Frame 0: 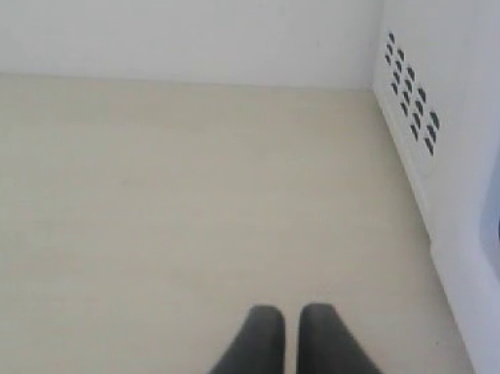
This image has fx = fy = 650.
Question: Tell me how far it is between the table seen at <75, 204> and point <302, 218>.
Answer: 17.1 cm

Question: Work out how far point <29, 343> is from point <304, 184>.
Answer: 24.9 cm

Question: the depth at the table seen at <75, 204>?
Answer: 50.7 cm

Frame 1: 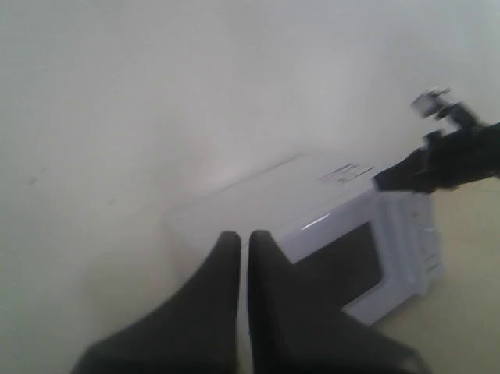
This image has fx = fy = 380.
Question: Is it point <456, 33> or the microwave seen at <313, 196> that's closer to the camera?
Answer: The microwave seen at <313, 196>

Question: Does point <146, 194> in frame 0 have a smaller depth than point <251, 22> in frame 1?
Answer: Yes

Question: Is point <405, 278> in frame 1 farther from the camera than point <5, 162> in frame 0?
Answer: Yes

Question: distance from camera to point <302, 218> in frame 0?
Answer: 49.9 cm

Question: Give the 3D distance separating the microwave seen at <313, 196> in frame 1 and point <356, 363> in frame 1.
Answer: 64.0 cm

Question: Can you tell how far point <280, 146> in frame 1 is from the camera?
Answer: 91.1 cm

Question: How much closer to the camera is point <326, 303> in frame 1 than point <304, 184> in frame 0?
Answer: 46.7 cm

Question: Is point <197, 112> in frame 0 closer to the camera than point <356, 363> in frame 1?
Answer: No

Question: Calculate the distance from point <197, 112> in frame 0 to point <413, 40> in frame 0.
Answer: 22.7 cm

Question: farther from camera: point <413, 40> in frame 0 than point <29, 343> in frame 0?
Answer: Yes

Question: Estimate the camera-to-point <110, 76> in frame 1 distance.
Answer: 71.8 cm

